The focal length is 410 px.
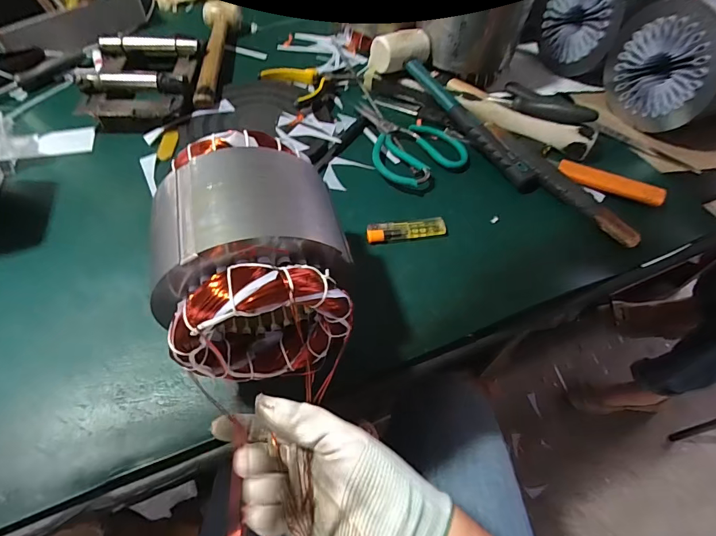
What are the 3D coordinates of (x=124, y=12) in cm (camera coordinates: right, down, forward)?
(-38.7, -42.4, 67.3)

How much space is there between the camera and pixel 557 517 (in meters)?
0.988

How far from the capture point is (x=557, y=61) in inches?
26.25

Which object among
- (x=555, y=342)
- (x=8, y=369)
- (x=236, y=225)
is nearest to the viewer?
(x=236, y=225)

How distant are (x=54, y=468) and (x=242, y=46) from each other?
2.098 feet

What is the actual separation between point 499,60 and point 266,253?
51.7cm

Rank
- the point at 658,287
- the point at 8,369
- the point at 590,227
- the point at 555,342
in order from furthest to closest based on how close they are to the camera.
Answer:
1. the point at 658,287
2. the point at 555,342
3. the point at 590,227
4. the point at 8,369

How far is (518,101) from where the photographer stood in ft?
1.783

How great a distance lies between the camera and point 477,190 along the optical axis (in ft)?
1.615

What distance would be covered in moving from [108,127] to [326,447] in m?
0.503

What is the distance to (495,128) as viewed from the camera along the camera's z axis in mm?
526

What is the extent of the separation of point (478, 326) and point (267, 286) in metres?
0.226

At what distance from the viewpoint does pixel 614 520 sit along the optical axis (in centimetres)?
100.3

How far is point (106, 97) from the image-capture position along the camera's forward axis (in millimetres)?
535

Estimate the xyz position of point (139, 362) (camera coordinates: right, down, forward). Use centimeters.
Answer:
(-19.8, 8.6, 36.8)

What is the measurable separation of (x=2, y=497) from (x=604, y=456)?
1235mm

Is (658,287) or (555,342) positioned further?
(658,287)

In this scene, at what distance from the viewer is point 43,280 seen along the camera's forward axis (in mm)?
420

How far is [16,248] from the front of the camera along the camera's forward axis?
442mm

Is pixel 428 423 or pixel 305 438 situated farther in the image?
pixel 428 423

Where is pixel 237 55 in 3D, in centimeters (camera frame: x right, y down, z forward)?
(-19.8, -34.8, 66.3)

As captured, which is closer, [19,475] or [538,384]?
[19,475]

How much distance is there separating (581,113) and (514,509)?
492 millimetres
